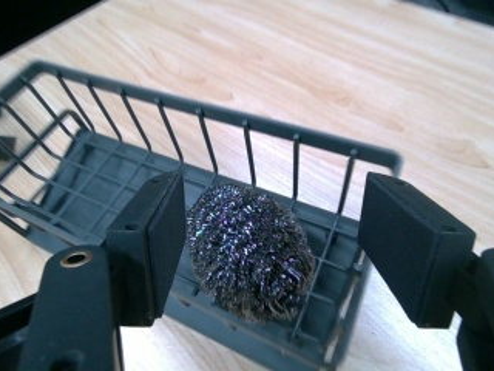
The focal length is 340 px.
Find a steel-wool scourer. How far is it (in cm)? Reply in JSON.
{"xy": [252, 251], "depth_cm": 13.0}
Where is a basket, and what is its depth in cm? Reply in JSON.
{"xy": [213, 116], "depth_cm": 17.5}
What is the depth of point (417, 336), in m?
0.193
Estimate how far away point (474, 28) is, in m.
0.344
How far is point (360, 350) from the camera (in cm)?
19.2
